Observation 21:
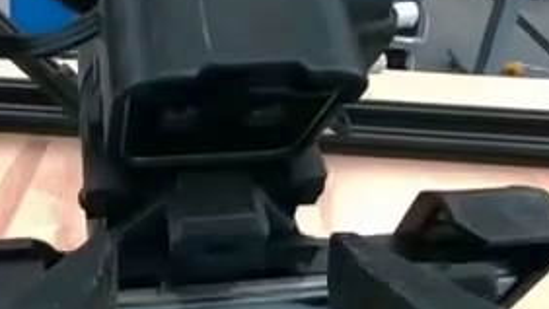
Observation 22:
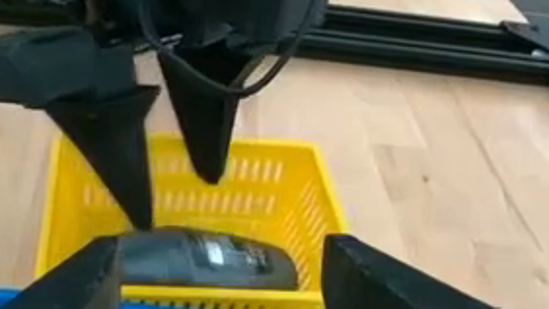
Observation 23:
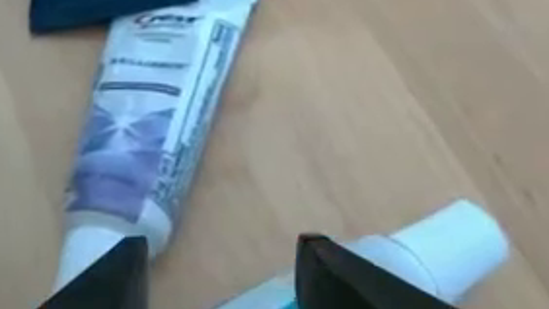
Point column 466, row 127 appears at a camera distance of 16.5 centimetres.
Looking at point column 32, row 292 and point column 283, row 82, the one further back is point column 283, row 82.
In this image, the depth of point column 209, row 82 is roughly 14.7 centimetres.
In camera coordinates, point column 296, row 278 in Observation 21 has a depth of 16.5 centimetres.
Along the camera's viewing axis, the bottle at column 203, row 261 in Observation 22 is 31.0 centimetres out.
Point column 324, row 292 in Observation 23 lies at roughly 9.3 centimetres from the camera.
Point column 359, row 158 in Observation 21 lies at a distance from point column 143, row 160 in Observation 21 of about 44.4 centimetres.
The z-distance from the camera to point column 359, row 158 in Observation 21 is 57.8 centimetres.
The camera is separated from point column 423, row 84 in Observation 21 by 69.9 centimetres.
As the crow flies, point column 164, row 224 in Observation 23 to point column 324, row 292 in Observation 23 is 4.7 centimetres.
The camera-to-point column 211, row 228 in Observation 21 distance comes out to 14.6 centimetres.
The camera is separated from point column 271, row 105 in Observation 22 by 50.3 centimetres.
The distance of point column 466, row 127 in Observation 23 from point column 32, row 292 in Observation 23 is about 11.1 centimetres.
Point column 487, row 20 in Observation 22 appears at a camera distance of 69.2 centimetres.
